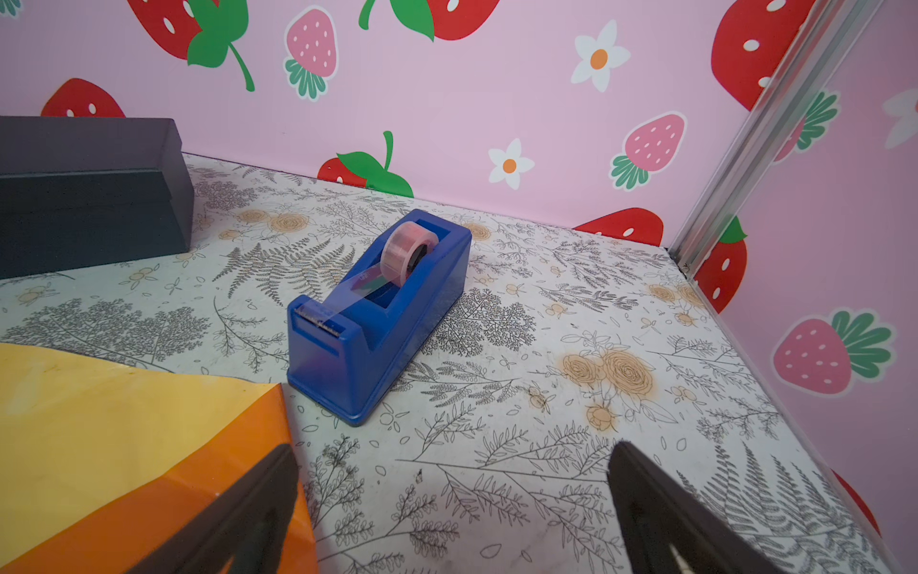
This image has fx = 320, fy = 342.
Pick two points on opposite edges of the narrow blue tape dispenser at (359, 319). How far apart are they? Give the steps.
Actual size ≈ 15.6 cm
Edge pixels: (304, 392), (437, 217)
Apparent size = sqrt((437 - 304)^2 + (392 - 217)^2) = 220 px
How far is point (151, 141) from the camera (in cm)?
29.0
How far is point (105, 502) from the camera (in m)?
0.16
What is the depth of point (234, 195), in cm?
39.0
